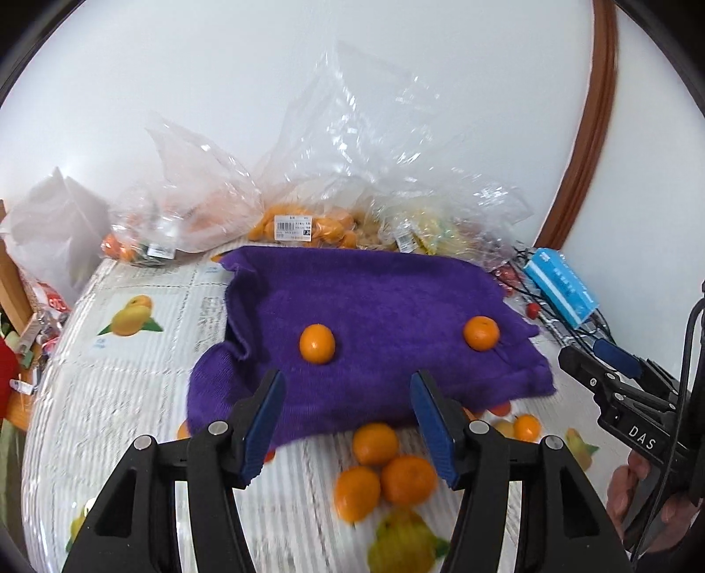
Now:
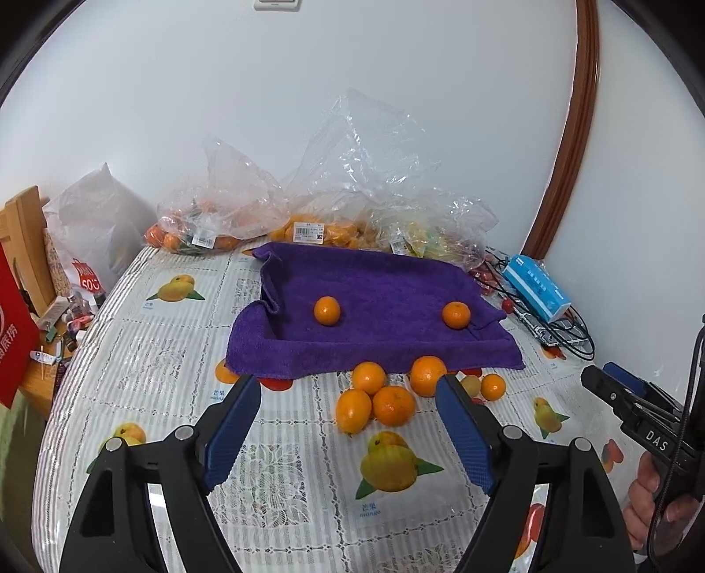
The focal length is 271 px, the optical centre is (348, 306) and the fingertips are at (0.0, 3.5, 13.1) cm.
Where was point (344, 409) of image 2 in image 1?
[344, 492]
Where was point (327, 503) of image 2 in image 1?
out of view
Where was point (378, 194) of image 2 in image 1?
[384, 180]
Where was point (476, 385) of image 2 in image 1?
[509, 429]
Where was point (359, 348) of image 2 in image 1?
[362, 394]
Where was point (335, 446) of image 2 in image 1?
[335, 535]
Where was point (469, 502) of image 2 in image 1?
out of view
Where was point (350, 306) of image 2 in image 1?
[348, 332]
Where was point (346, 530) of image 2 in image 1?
out of view
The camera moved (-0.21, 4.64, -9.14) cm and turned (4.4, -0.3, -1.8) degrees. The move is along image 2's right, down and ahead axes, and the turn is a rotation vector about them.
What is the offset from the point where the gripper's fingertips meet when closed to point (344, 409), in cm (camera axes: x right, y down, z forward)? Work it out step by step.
Same point in image 1: (344, 492)
Lens distortion: too large to triangulate
Depth ≈ 22.5 cm
Right of the camera ≈ -0.3 cm
Down from the camera ≈ 9.0 cm
From the fingertips = (right, down, depth) - fingertips = (-0.3, 9.0, 22.5) - (0.0, 3.5, 13.1) = (-0.3, 5.5, 9.4) cm
Between the fingers? no
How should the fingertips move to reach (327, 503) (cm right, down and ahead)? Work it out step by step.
Same point in image 1: out of view, so can't triangulate
Depth ≈ 17.2 cm
Right of the camera ≈ -1.7 cm
Down from the camera ≈ 15.5 cm
From the fingertips = (right, down, depth) - fingertips = (-1.7, 15.5, 17.2) - (0.0, 3.5, 13.1) = (-1.7, 12.0, 4.1) cm
Between the fingers? no
